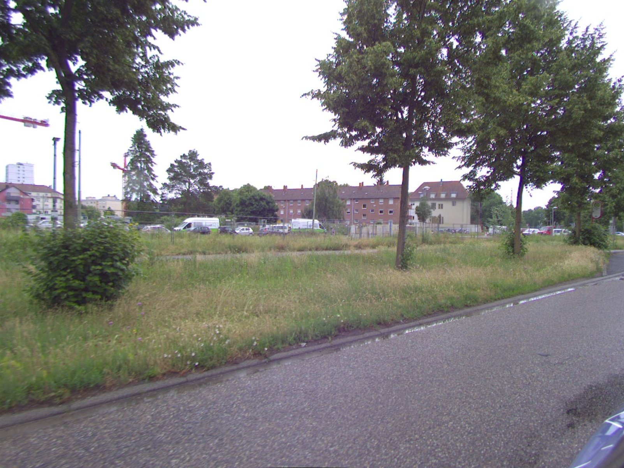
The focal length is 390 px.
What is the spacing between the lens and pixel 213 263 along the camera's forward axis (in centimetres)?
1226

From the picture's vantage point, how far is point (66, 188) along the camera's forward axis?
23.0 ft

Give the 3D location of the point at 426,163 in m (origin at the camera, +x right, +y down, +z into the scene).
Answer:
(4.39, -2.60, 14.89)

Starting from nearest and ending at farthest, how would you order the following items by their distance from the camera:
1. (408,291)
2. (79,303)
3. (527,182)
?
(79,303)
(408,291)
(527,182)

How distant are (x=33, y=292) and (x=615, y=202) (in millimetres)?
39358

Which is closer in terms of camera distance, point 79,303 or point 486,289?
point 79,303

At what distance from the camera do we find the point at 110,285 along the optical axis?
6.95 m

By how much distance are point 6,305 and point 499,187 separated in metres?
21.3

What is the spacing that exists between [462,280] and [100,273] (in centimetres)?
800

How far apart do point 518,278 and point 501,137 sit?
9.22 metres

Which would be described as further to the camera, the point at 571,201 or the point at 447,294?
the point at 571,201

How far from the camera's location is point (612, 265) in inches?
701

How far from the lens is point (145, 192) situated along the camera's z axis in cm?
7379

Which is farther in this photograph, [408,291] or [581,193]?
[581,193]

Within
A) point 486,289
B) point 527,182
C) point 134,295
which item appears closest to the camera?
point 134,295

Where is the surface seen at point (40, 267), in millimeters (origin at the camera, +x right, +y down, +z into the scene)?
(-4870, 577, 6893)

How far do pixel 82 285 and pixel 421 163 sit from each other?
12.2m

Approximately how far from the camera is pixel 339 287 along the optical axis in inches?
305

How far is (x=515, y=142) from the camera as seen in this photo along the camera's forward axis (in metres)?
17.8

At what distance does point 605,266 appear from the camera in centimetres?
1649

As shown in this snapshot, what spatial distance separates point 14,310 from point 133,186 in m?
71.3

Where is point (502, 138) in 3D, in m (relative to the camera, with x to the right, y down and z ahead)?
(8.99, -4.32, 18.33)

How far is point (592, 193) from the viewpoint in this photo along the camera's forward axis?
24615 mm
